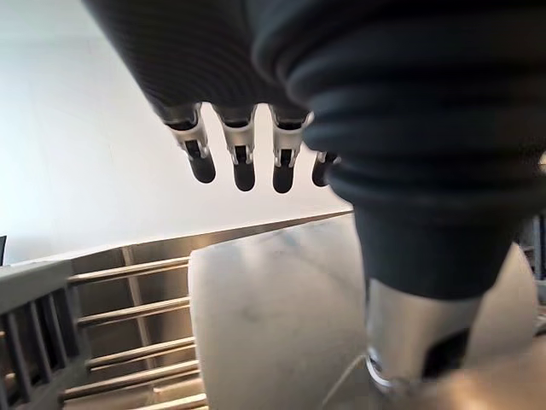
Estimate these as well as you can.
For this image, determine the depth of the point at column 531, row 299. Round it.
The depth is 4 inches.

I want to know how far the point at column 290, row 254 is from the point at column 531, row 299. Round it.
Just about 4 inches.

Give an estimate of the distance between the point at column 528, row 348 and the point at column 204, row 74. Round it.
My estimate is 6 inches.

Say how far the point at column 514, row 336 is from the point at column 478, row 54. Round it.
4 inches

Is the separation between the point at column 514, row 336 and the camera under 7.5 inches? Return a boolean.
True

